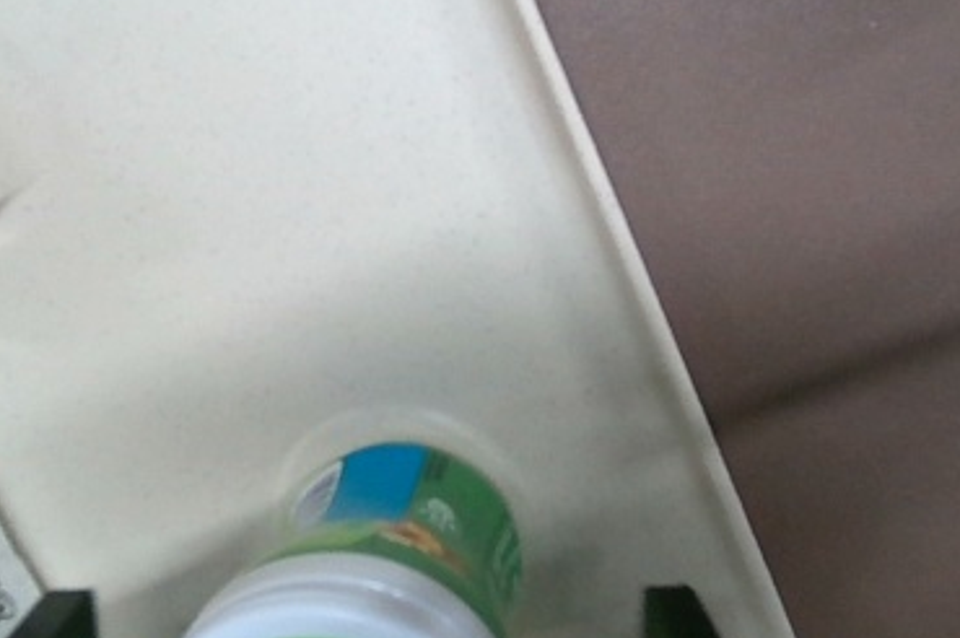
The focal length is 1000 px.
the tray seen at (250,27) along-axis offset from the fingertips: 65 millimetres
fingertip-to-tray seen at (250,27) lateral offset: left: 30 millimetres
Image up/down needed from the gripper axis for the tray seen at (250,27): up
